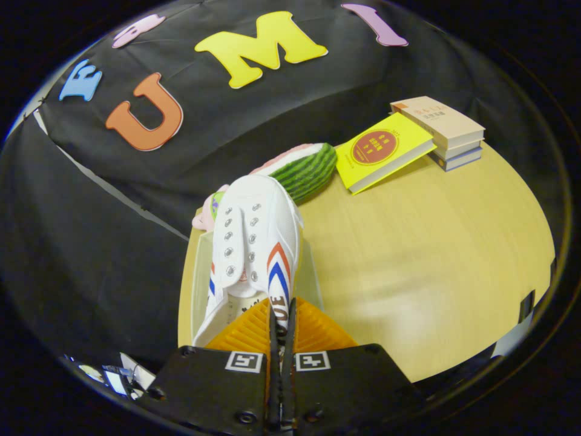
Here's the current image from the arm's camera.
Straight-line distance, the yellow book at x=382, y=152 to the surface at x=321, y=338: 48.8 cm.
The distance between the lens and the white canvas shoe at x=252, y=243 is 16.1 cm.
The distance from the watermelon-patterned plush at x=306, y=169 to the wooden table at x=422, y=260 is 35.9 cm.
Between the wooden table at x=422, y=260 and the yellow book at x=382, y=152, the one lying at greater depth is the yellow book.
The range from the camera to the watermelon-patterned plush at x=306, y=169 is 47.0 cm.
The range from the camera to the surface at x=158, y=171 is 67.4 cm.
